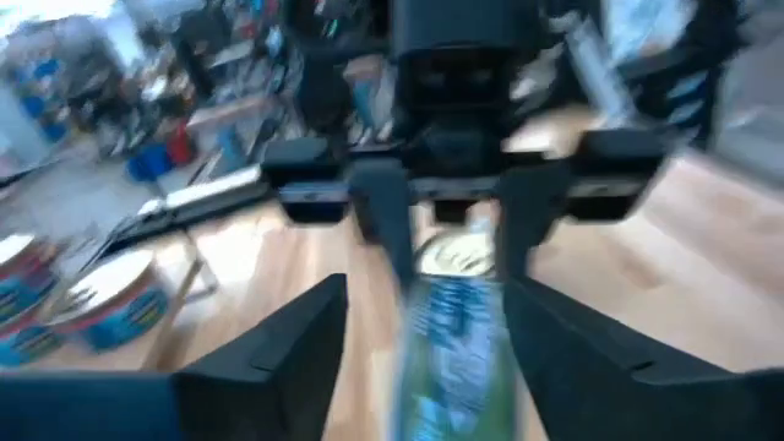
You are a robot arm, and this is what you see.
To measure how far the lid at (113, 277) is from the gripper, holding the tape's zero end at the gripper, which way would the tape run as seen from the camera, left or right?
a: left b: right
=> a: left
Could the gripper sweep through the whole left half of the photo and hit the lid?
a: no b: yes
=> b: yes
